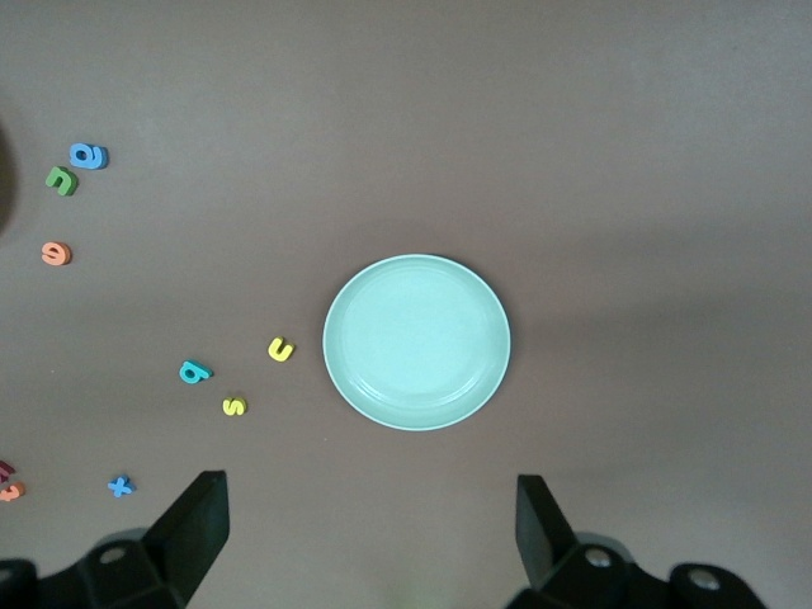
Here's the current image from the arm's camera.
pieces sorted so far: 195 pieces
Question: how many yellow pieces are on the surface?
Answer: there are two yellow pieces.

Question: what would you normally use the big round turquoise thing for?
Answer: it's normally used for serving or holding food.

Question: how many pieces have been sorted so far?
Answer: 195 pieces have been sorted so far.

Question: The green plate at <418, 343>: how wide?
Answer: 199 mm.

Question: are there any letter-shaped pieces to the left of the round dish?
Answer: yes, there are

